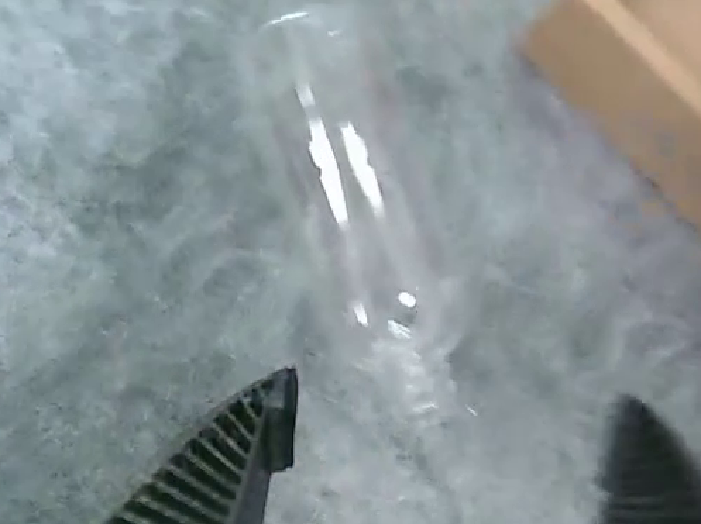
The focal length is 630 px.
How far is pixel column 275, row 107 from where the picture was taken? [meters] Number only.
0.205
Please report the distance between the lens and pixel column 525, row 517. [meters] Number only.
0.204
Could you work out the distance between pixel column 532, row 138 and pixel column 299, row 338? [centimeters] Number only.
9.9
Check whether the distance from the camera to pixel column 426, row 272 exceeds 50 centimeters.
No.
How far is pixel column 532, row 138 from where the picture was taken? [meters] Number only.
0.205
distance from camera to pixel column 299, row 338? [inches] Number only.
8.0
